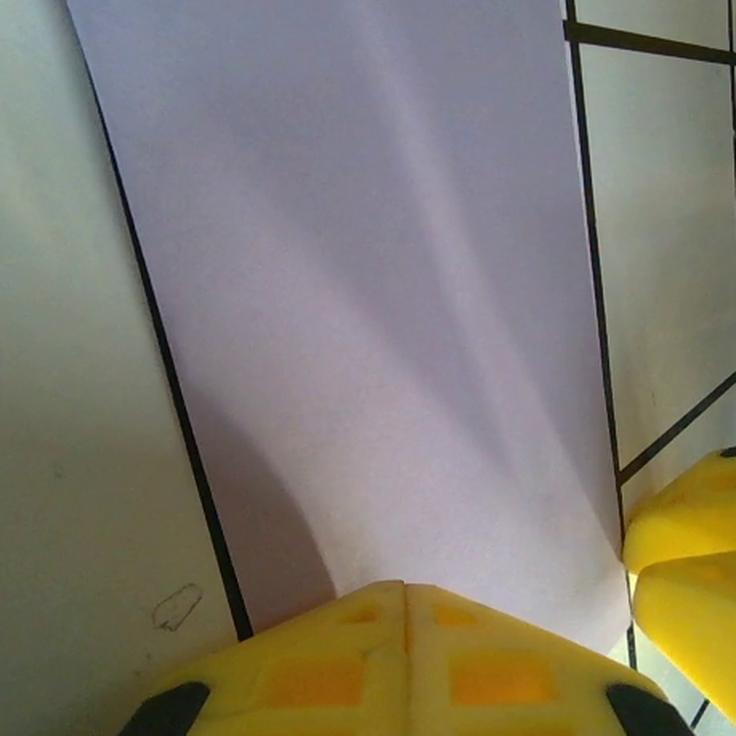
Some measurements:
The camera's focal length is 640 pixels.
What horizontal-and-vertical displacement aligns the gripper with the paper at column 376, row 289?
Left: 0.1 inches, up: 1.7 inches.

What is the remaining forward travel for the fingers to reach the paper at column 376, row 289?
About 0.8 inches.

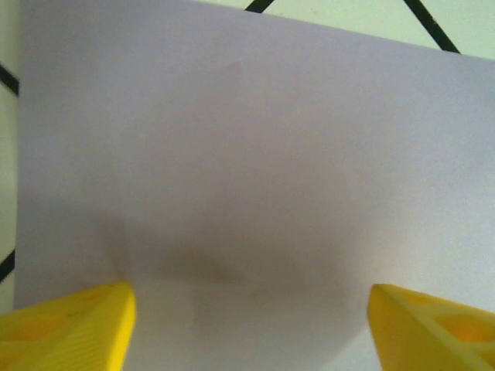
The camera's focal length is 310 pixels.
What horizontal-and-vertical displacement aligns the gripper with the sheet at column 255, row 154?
Right: 0.1 inches, up: 1.5 inches.

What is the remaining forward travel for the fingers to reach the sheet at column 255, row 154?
About 0.8 inches.

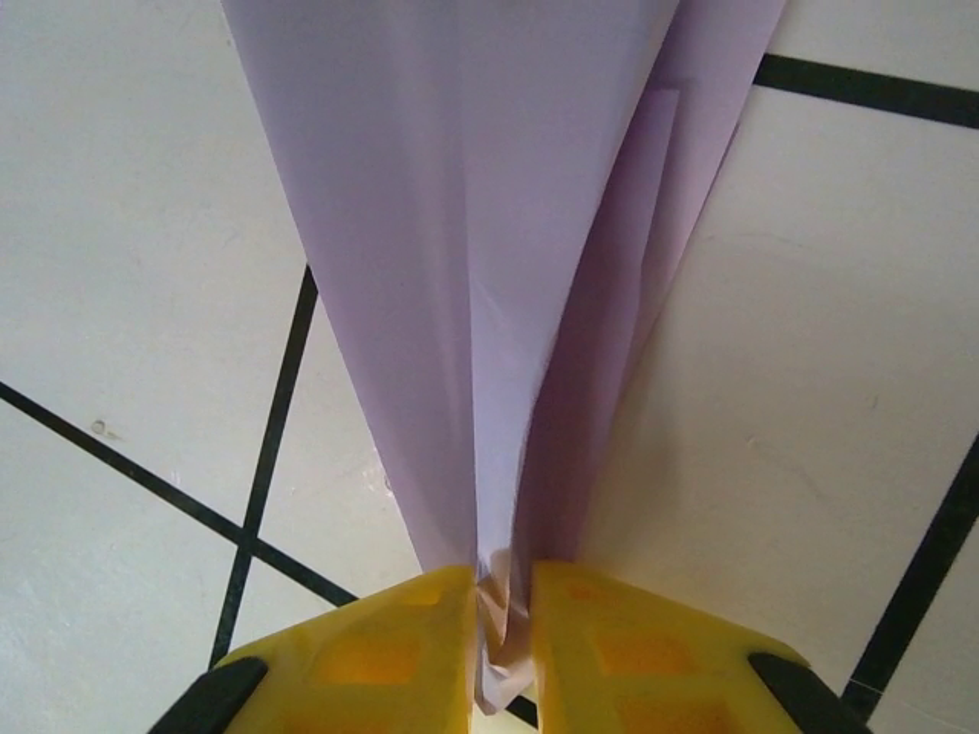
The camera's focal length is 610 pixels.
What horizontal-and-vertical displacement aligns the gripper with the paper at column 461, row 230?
Left: 0.3 inches, up: 2.0 inches.

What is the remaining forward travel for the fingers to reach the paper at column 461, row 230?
About 1.1 inches.

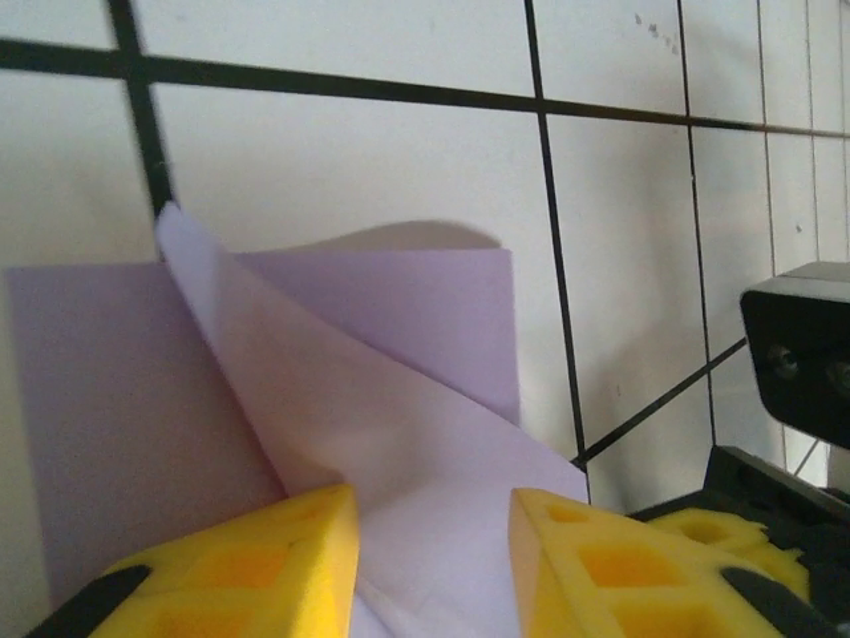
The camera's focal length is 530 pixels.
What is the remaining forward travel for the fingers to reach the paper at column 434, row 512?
About 0.6 inches.

